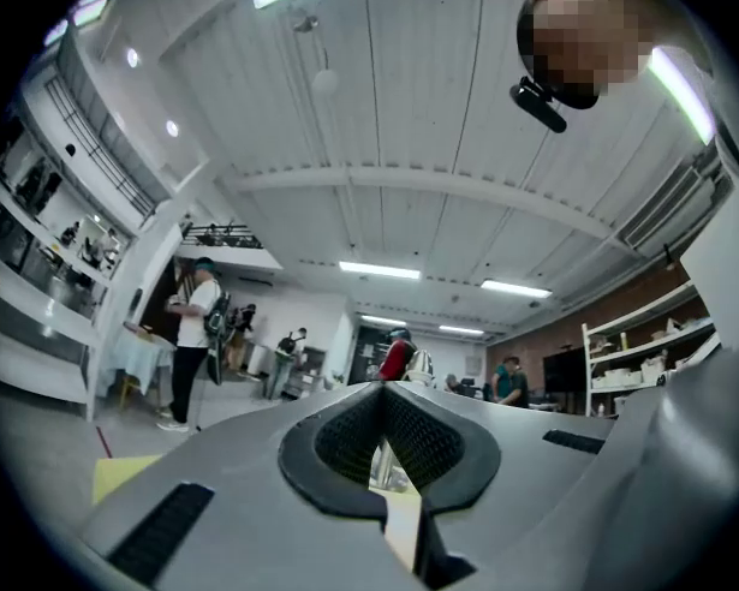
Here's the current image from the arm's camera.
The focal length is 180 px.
> Q: distance between the surface at (398,190) and the surface at (272,342)? Measure in m. Roughly is fine.
4.4 metres
> Give me the range from the camera to the surface at (262,333). Measure in m. Roughly is fine.
4.4 metres
> How far is the surface at (297,169) to the surface at (262,333)? Measure in m. Roughly is fine.
4.0 metres
